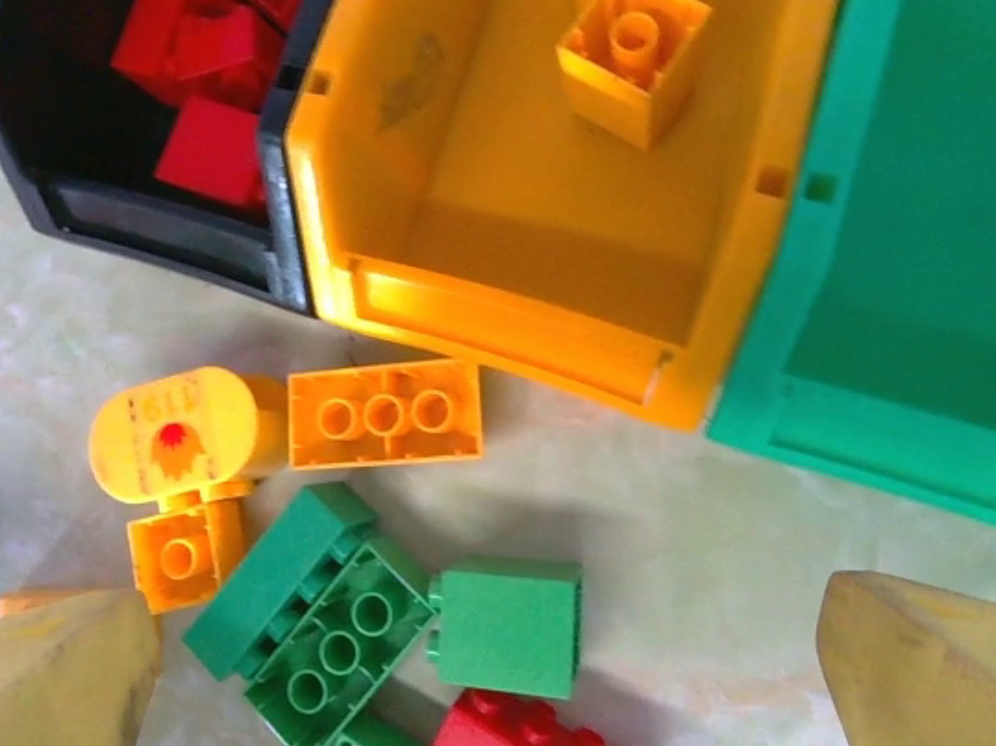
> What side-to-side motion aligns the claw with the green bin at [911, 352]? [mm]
Right: 131 mm
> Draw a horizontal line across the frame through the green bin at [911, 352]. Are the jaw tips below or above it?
Below
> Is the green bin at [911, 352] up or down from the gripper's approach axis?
Down
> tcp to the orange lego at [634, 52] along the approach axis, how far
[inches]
Roughly 5.9 in
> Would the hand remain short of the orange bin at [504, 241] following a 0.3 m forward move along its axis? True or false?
False
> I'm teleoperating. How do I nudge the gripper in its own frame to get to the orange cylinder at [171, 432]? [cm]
Left: 10.1 cm, down: 5.6 cm, forward: 13.2 cm
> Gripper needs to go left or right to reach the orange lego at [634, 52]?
Right
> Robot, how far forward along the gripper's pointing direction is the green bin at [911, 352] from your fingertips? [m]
Roughly 0.124 m
